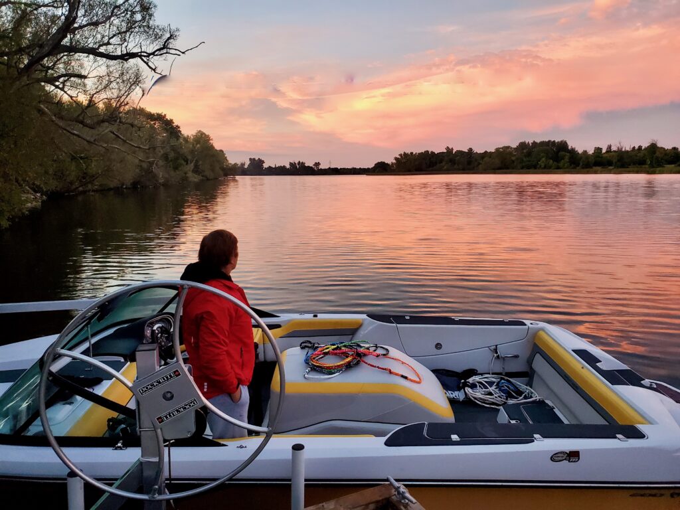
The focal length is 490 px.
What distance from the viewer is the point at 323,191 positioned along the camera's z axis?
2215 inches

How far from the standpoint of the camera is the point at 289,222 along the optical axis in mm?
23141

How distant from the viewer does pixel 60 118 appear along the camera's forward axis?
20094 millimetres

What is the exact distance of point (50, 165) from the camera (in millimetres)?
20172

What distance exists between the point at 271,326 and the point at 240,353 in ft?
5.68

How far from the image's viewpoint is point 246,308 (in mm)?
1785

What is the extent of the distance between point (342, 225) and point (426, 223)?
3.60 meters

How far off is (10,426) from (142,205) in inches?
1378

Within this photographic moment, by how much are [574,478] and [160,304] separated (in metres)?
2.72

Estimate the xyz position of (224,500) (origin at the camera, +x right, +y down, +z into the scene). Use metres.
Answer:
(-0.56, 1.19, 2.39)

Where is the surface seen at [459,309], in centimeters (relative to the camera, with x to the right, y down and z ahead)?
(218, 100, 899)

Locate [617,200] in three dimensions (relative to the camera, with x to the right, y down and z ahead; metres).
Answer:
(17.61, -3.47, 31.17)

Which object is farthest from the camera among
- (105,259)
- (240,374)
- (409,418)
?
(105,259)

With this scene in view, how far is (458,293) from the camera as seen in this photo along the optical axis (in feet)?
32.6

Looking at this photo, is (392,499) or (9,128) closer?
(392,499)

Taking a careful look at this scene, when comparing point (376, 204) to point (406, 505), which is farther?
point (376, 204)

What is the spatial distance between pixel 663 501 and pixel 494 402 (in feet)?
3.97

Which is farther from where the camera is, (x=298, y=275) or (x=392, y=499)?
(x=298, y=275)

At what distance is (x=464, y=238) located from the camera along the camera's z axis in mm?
16828

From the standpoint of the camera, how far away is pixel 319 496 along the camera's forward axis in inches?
94.2

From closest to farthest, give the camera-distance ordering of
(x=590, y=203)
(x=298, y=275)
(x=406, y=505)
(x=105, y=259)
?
(x=406, y=505) < (x=298, y=275) < (x=105, y=259) < (x=590, y=203)

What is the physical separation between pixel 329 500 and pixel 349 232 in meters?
16.5

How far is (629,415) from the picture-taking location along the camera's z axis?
2.67 m
